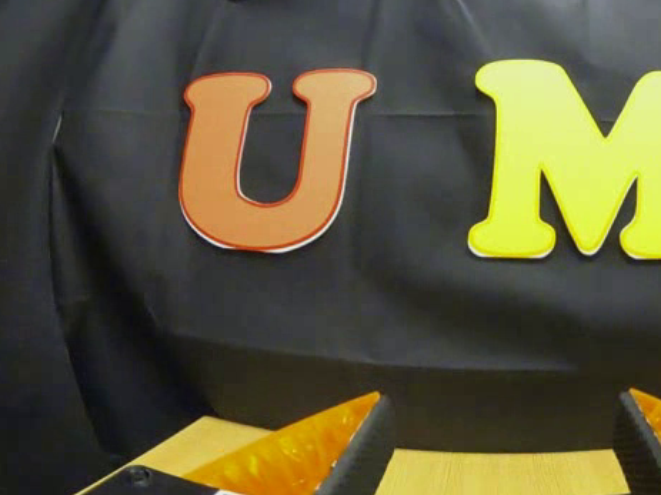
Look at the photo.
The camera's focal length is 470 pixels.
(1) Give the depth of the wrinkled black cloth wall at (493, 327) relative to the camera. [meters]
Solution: 0.480
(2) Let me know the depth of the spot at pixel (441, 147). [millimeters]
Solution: 523
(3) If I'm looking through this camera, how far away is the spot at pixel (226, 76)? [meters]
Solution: 0.638
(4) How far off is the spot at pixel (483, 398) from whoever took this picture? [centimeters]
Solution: 48.8
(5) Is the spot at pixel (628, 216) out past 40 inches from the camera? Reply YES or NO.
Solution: NO
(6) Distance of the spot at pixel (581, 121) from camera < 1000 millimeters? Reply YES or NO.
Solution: YES
